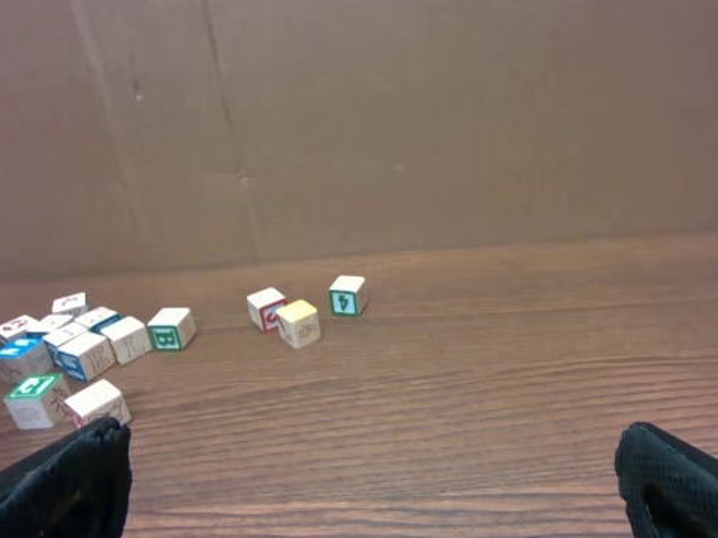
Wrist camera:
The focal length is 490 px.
The gripper won't move. Which way, right or left in this image, does the green-edged cube at pixel x=349, y=289 have to travel to get in line with it?
Answer:
Right
Looking at this image, is the pale cube at pixel x=36, y=398 placed to the right or the left of the green-edged cube at pixel x=349, y=289?
Answer:
Left
Image question: is the pale cube at pixel x=36, y=398 up or down from the green-edged cube at pixel x=349, y=289?
Answer:
Down
Would the fingertips undershoot the green-edged cube at pixel x=349, y=289 if the gripper advanced 0.7 m? Yes or no?
Answer:
No
